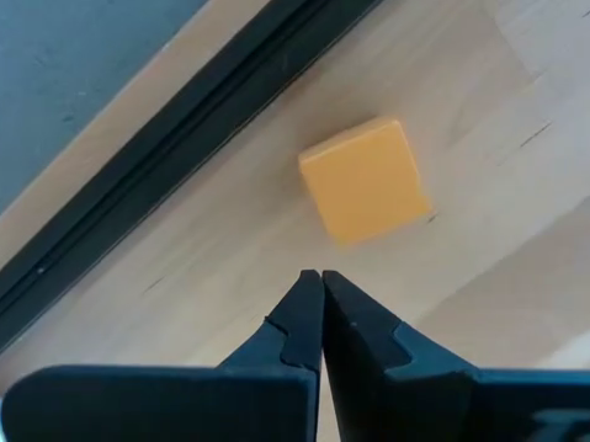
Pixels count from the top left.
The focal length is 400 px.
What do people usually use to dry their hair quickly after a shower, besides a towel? A hair dryer
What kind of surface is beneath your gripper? It is a pale, light-brown surface that looks like wood.
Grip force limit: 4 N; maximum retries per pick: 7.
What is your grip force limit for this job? 4 N
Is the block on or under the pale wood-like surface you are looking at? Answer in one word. On
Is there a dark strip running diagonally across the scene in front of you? Yes, a dark strip runs diagonally across the upper left.
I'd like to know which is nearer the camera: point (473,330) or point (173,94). Point (173,94)
